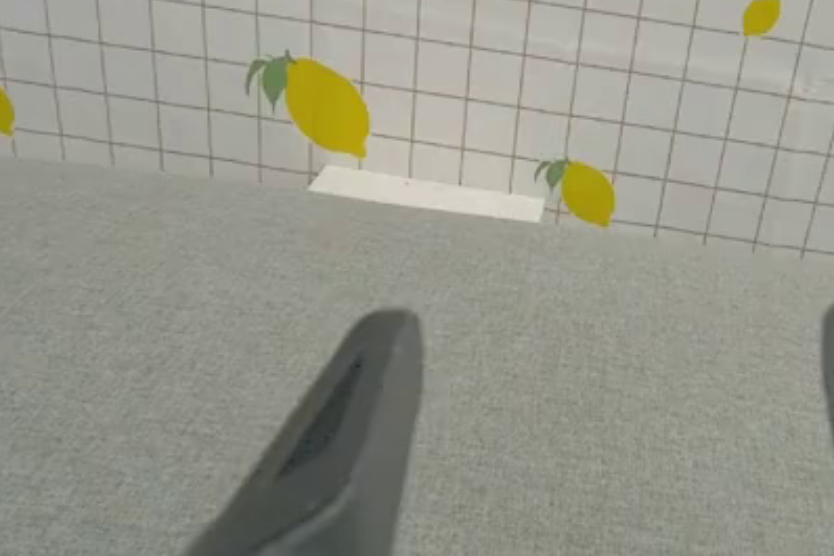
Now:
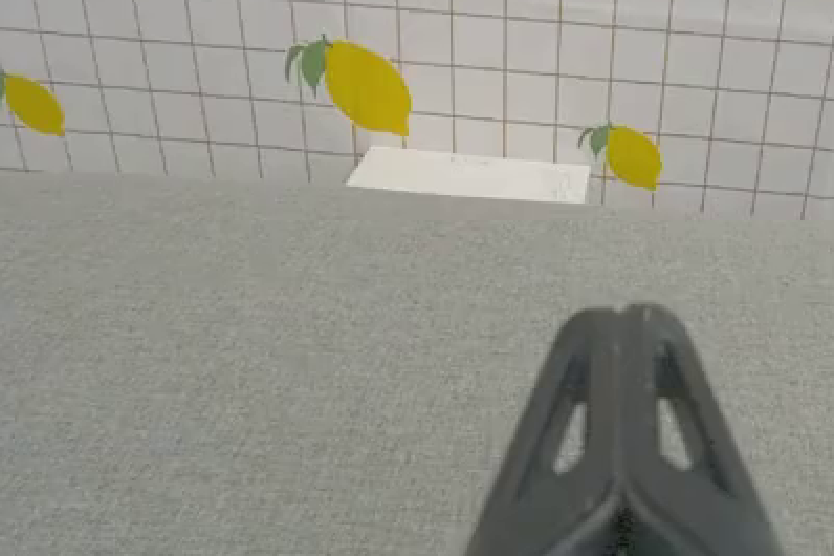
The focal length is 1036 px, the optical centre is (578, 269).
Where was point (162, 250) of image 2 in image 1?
[117, 235]
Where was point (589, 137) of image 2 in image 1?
[546, 170]
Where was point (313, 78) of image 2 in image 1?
[273, 93]
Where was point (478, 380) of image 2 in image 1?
[431, 376]
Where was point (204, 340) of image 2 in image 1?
[156, 323]
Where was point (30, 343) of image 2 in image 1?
out of view
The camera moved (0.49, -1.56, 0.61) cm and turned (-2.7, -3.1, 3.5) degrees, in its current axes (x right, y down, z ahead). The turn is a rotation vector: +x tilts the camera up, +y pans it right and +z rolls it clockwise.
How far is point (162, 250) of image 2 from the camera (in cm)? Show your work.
In image 1: (117, 235)
Lens distortion: small
Without the rotation = (117, 235) rotated by (2.7, 3.1, -3.5) degrees = (179, 213)
Shift in y = 213 - 250 = -37 px
Pixels from centre = 213 - 269 = -56 px
Depth = (focal length · move down - pixels from centre · move ahead) / shift = (1036 · (-1.56) - (-56) · 0.61) / (-37) = (-1616.16 - (-34.16)) / (-37) = -1582 / (-37) = 42.8 cm
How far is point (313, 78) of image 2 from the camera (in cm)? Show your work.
In image 1: (273, 93)
Lens distortion: small
Without the rotation = (273, 93) rotated by (2.7, 3.1, -3.5) degrees = (319, 63)
Shift in y = 63 - 78 = -15 px
Pixels from centre = 63 - 269 = -206 px
Depth = (focal length · move down - pixels from centre · move ahead) / shift = (1036 · (-1.56) - (-206) · 0.61) / (-15) = (-1616.16 - (-125.66)) / (-15) = -1490.5 / (-15) = 99.4 cm
